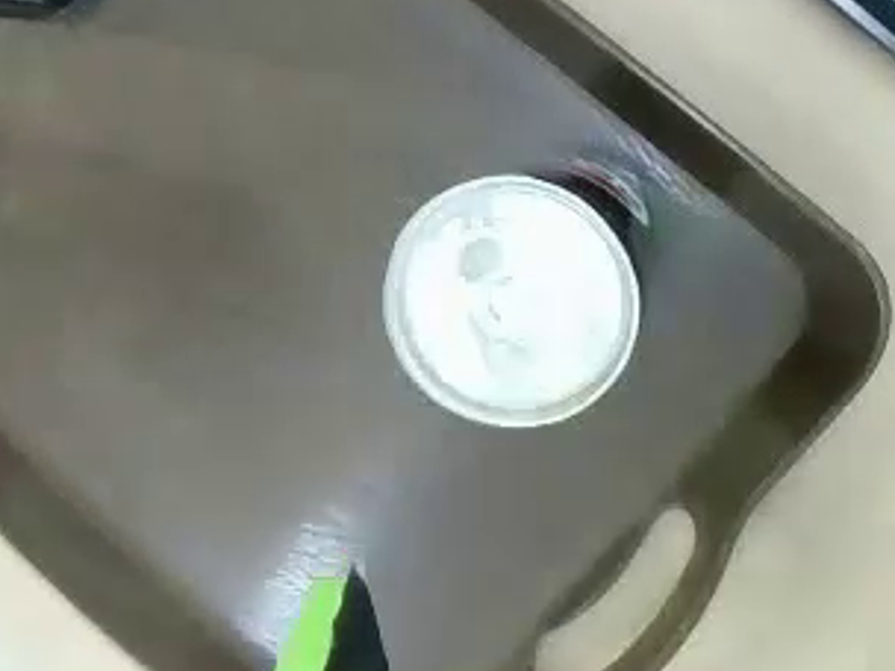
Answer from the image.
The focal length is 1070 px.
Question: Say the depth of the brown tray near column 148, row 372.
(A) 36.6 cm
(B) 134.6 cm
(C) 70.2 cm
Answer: A

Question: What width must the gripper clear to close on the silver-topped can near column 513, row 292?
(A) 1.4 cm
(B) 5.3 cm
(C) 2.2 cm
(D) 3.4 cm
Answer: B

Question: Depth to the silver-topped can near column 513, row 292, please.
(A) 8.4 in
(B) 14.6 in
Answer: A

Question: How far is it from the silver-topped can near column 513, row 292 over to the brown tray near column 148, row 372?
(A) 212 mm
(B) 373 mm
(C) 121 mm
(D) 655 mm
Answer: A

